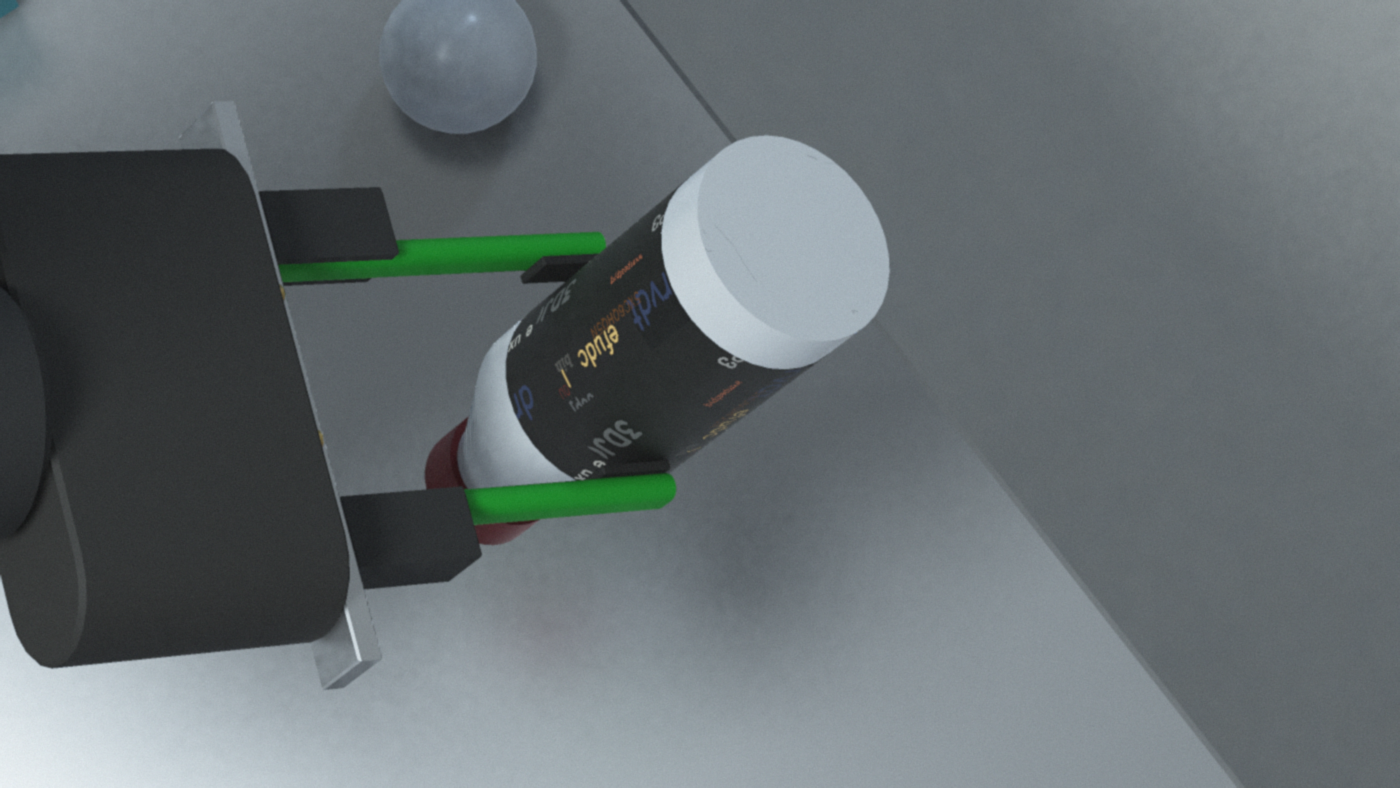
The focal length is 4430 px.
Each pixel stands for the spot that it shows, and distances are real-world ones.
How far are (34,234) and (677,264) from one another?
0.137 metres

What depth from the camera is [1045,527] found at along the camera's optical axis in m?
1.833

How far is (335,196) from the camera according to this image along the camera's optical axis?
97.8cm

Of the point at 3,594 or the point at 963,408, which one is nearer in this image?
the point at 3,594

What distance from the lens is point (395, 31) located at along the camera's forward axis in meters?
1.193

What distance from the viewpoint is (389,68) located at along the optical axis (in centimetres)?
119.5

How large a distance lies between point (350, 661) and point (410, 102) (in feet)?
0.963

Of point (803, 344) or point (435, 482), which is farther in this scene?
point (435, 482)

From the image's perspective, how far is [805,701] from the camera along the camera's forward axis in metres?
1.193

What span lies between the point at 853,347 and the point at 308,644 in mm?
169

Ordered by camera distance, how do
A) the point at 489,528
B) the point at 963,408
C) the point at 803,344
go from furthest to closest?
the point at 963,408
the point at 489,528
the point at 803,344

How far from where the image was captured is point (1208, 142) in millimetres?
1863

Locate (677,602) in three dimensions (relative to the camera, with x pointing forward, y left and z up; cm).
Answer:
(119.8, 0.6, -5.6)

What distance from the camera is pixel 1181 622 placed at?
5.988 ft

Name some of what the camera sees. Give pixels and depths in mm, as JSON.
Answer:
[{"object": "bottle", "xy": [675, 326], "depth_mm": 957}]

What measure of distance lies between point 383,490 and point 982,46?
0.719 m

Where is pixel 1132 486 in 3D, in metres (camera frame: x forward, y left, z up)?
(1.836, -0.179, -0.038)

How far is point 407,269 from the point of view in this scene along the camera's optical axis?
989 millimetres
